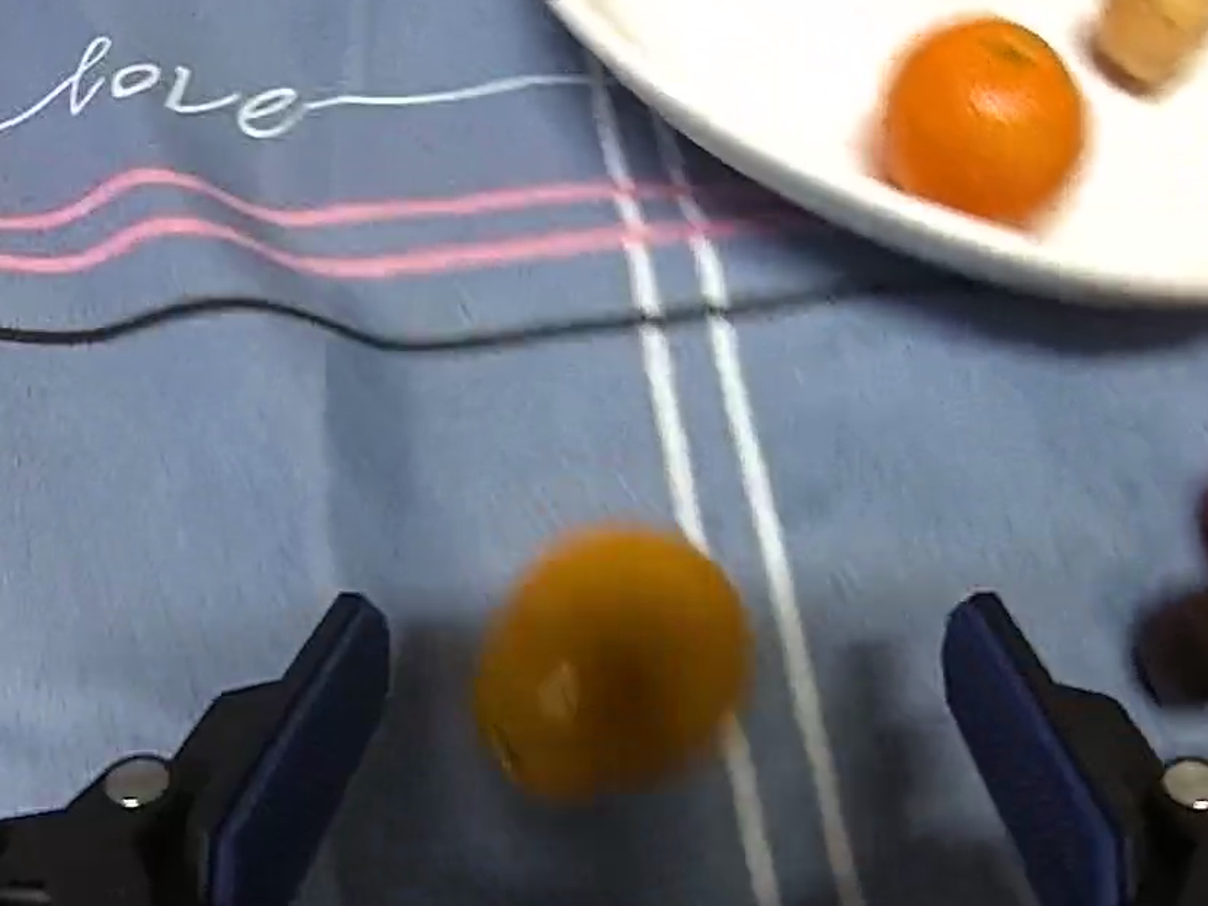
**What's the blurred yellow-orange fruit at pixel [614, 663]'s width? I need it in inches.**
1.6 in

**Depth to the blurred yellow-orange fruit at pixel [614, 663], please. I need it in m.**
0.115 m

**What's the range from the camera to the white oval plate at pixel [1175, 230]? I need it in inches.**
7.7 in

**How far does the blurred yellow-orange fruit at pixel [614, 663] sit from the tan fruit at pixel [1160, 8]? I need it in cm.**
20.8 cm

